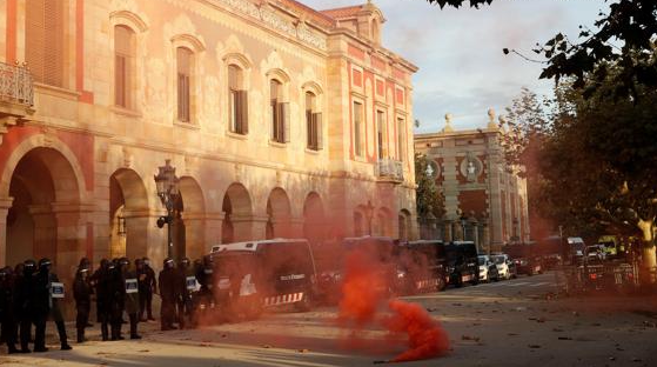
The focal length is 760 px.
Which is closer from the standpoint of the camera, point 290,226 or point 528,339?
point 528,339

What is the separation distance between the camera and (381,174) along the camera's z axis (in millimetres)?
40181

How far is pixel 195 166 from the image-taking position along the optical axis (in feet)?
89.0

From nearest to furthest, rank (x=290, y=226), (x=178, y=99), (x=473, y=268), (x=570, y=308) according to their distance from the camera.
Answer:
(x=570, y=308) < (x=178, y=99) < (x=290, y=226) < (x=473, y=268)

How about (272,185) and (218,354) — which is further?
(272,185)

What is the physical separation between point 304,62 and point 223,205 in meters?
7.76

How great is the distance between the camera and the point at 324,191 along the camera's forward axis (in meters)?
36.0

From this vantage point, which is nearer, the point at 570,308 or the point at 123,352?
the point at 123,352

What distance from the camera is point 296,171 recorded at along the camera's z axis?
33.6 metres

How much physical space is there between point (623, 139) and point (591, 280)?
719cm

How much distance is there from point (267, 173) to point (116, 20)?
31.9 feet

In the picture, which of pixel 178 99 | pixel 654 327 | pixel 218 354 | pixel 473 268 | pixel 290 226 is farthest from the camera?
pixel 473 268

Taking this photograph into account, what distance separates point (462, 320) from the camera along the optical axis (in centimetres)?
1849

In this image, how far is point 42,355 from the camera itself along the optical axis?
13.9 metres

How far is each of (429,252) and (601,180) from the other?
1005 centimetres

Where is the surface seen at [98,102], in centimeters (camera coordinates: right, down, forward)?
(-681, -238, 2261)

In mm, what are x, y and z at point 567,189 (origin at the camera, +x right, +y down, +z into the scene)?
(8413, 228, 26748)

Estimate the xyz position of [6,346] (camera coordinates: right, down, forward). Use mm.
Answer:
(-6764, 3418, 16128)

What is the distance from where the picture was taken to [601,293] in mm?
26703

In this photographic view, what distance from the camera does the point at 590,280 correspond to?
1065 inches

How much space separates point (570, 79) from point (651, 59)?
388 cm

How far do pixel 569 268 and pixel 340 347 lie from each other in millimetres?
17209

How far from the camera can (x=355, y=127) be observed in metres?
38.5
